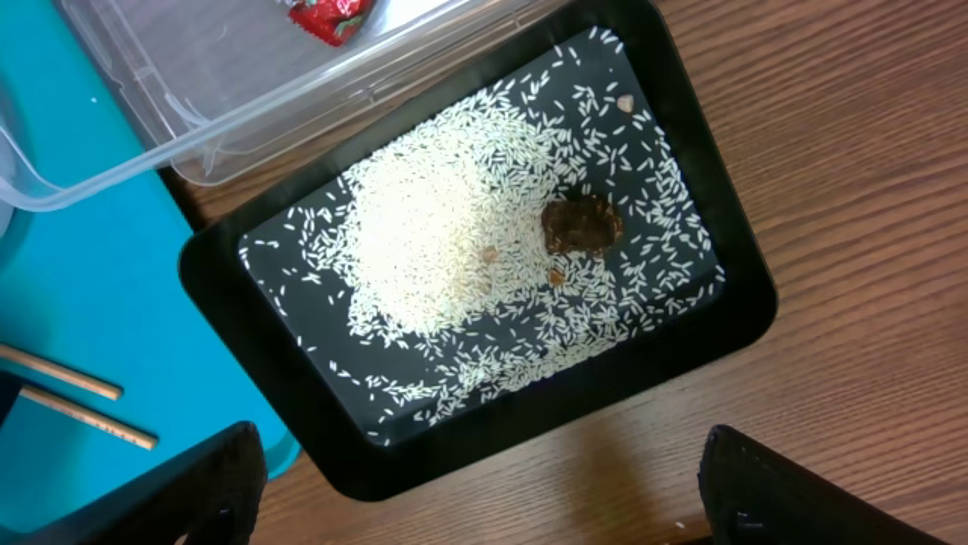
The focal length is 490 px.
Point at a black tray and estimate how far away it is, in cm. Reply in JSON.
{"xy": [371, 471], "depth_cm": 31.6}
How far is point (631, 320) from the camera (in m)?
0.291
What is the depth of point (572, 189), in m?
0.269
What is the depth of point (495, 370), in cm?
30.7
